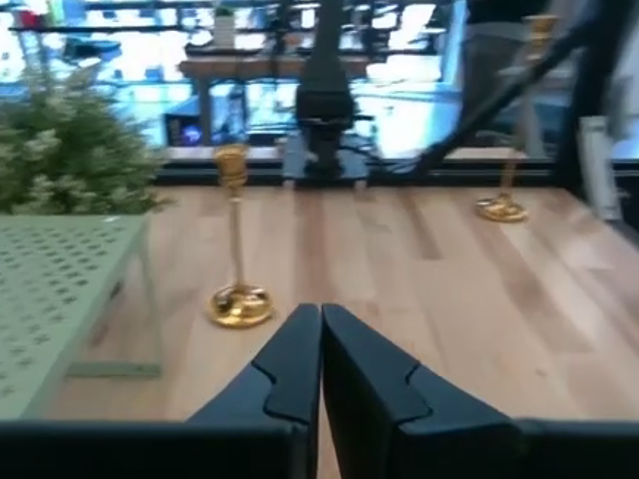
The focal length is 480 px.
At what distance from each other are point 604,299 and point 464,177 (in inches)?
12.35

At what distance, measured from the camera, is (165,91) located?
4.02 m

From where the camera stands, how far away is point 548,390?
398 millimetres

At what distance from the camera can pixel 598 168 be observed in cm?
70.7

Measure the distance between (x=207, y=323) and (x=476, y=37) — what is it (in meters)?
1.99

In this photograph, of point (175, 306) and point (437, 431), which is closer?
point (437, 431)

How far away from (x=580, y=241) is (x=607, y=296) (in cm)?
12.6

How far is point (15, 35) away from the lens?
3.67 m

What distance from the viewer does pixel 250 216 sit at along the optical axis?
669 mm

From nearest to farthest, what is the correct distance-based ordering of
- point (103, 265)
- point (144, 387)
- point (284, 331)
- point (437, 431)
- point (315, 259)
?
point (437, 431) < point (284, 331) < point (103, 265) < point (144, 387) < point (315, 259)

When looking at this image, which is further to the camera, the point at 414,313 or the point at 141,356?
the point at 414,313

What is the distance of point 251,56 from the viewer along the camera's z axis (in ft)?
7.08

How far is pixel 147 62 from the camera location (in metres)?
3.92

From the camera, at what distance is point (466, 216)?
68.3 cm

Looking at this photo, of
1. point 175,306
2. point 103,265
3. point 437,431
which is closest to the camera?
point 437,431

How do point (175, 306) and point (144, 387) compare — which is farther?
point (175, 306)

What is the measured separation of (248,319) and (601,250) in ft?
1.45

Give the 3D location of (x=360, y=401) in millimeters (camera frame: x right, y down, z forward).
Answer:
(6, 25, 73)

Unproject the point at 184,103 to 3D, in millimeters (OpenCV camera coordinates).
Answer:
(-856, -857, 2945)

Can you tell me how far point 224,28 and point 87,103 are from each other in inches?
81.41

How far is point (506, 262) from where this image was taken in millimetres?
574

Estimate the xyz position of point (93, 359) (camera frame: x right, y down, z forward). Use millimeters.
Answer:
(-202, 107, 406)

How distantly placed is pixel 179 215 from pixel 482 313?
420 millimetres
